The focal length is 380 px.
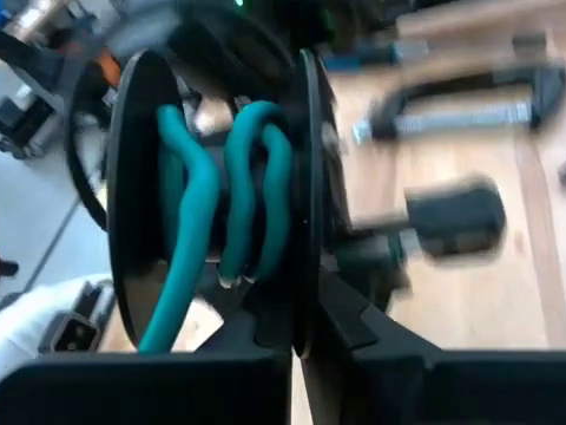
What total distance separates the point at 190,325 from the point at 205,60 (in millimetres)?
275

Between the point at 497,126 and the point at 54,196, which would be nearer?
the point at 497,126

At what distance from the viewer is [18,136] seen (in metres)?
3.295

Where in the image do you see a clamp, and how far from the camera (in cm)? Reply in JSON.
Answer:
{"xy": [465, 112], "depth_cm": 35.3}

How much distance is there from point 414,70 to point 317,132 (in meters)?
0.402

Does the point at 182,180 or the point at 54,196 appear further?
the point at 54,196

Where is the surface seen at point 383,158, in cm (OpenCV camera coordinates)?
(9.7, -5.3, 38.1)

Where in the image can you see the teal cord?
(238, 177)

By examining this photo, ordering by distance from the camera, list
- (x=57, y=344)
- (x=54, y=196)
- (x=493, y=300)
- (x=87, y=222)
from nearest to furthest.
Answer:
(x=493, y=300)
(x=57, y=344)
(x=87, y=222)
(x=54, y=196)

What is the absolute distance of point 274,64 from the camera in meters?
0.183

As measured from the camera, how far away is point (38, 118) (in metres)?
3.425

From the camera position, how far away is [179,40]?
0.512ft

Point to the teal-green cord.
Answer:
(184,224)

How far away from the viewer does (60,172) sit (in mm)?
2949

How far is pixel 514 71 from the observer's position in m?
0.351

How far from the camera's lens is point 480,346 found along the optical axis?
254 millimetres

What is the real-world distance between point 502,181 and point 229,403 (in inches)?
13.06

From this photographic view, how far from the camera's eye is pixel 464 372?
3.5cm

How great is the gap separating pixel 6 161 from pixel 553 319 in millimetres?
4681

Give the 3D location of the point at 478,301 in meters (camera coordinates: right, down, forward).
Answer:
(0.132, 0.061, 0.270)
